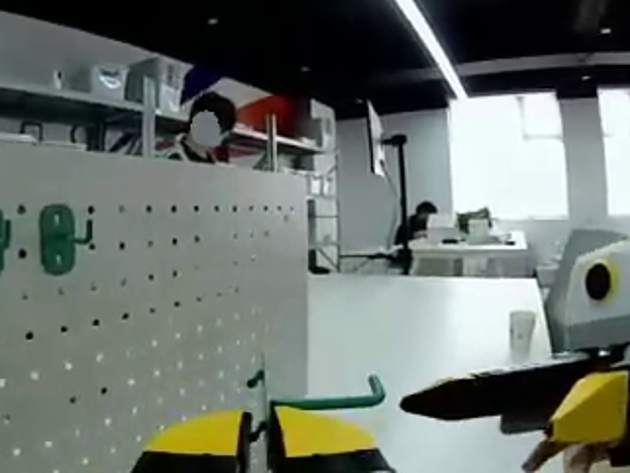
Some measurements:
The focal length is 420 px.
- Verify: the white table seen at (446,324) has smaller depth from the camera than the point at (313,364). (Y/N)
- N.
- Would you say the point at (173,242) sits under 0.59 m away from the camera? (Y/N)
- Y.
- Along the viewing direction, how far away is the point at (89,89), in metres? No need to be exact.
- 2.25 m.
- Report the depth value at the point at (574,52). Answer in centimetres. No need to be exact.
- 408 cm.
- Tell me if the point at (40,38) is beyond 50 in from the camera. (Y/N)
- Y.
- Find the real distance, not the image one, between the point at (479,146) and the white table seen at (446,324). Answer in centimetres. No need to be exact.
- 483 cm.
